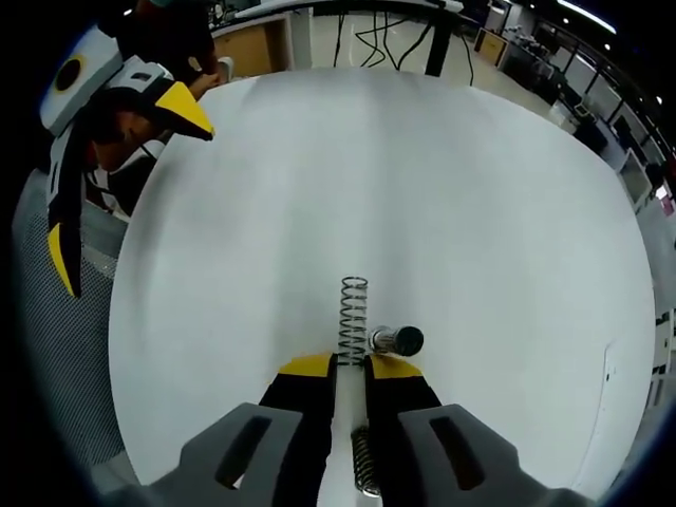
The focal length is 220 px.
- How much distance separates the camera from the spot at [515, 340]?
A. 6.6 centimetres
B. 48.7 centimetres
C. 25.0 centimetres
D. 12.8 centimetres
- D.
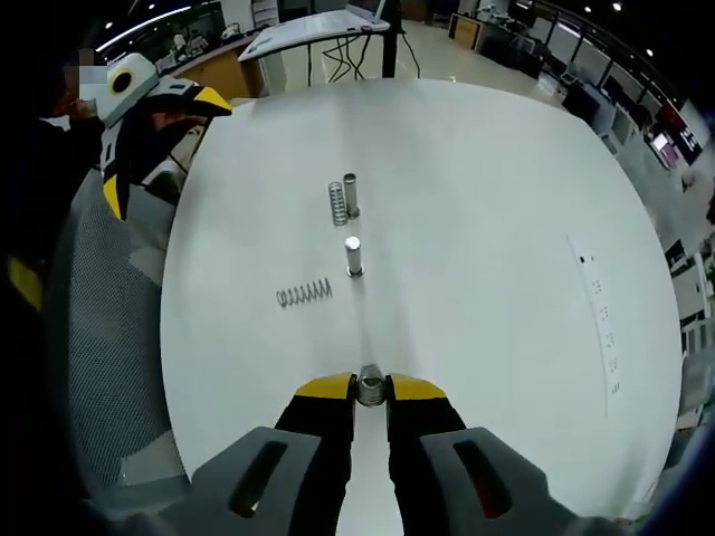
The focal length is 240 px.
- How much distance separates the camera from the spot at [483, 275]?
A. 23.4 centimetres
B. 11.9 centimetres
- A.
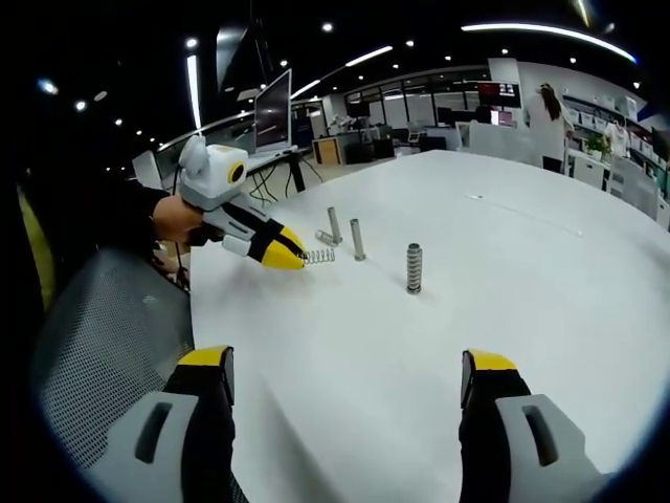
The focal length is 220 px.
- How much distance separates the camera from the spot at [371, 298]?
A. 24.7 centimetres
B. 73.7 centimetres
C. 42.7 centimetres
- A.
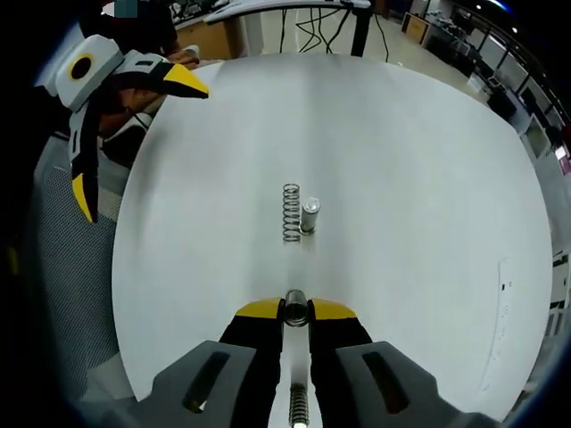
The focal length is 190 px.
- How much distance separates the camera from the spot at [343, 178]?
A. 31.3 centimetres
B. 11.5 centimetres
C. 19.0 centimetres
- C.
